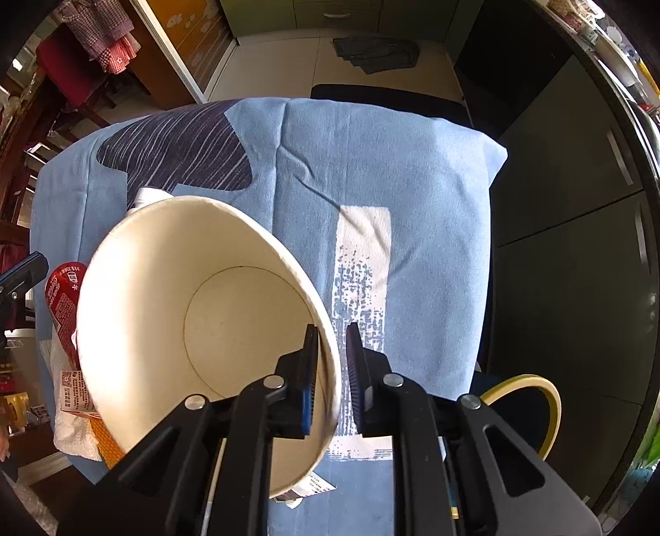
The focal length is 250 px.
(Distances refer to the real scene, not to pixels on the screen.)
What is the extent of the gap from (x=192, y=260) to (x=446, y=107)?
4.285 feet

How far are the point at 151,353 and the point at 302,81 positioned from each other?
1334 mm

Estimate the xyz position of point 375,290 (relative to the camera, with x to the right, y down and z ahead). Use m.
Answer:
(0.032, 0.013, 0.168)

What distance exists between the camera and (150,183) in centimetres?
18.1

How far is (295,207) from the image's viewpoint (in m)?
0.171

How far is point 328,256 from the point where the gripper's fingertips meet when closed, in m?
0.063

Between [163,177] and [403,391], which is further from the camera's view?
[163,177]

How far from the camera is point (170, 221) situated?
4.22 inches

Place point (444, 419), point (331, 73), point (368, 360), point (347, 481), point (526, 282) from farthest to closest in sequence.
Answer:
point (331, 73) → point (526, 282) → point (347, 481) → point (368, 360) → point (444, 419)

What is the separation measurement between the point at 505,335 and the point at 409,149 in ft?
2.827

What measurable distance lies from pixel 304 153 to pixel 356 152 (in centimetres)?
3.7

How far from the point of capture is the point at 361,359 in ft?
0.303

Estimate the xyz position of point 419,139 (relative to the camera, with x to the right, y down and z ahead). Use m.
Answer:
(0.067, -0.097, 0.159)

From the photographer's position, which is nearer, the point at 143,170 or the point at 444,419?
the point at 444,419

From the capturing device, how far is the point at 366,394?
0.075 meters

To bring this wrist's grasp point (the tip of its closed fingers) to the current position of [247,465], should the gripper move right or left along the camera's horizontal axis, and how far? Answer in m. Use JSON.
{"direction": "left", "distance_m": 0.020}

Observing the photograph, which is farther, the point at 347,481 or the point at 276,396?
the point at 347,481

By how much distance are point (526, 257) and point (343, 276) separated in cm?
81.3

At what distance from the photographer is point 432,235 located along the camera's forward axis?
0.539ft

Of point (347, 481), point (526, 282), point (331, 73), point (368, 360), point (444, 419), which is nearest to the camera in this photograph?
point (444, 419)

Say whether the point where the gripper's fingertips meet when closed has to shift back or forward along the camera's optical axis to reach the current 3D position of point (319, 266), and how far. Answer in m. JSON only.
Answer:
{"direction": "forward", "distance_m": 0.042}

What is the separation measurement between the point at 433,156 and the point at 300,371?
0.543ft

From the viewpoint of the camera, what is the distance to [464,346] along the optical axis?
0.531 feet

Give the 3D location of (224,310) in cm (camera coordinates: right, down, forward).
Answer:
(-7.3, 2.7, 16.7)

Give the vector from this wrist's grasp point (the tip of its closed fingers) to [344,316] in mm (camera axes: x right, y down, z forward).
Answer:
(10, -7, 39)

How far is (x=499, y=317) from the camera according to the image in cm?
77.7

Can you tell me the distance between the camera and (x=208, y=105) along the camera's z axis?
0.178m
